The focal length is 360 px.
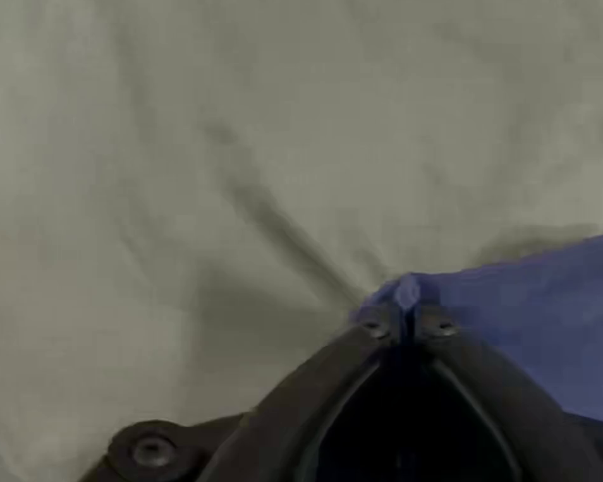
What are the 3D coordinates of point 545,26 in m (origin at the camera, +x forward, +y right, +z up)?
(0.102, 0.097, 0.084)

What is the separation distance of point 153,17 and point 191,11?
2.4cm

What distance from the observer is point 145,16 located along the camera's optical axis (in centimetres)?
15.6

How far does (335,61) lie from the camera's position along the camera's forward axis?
0.396ft

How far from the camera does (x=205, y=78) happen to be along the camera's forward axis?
134mm

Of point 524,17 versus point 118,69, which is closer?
point 524,17

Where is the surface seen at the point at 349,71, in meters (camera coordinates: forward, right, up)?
(0.118, 0.015, 0.061)

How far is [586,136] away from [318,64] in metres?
0.106

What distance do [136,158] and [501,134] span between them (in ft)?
0.453

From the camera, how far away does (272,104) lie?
0.403 feet

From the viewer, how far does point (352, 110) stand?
0.376 ft

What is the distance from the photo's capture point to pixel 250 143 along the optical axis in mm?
124

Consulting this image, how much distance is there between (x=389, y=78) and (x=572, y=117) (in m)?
0.071

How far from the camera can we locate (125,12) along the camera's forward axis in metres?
0.163

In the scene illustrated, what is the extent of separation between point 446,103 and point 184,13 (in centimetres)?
13.2

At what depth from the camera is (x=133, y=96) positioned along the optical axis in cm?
14.3

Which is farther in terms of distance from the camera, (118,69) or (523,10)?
(118,69)

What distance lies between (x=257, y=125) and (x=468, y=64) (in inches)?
3.14

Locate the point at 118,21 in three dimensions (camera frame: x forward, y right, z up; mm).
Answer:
(162, -110, 109)

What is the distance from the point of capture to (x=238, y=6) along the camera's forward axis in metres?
0.141
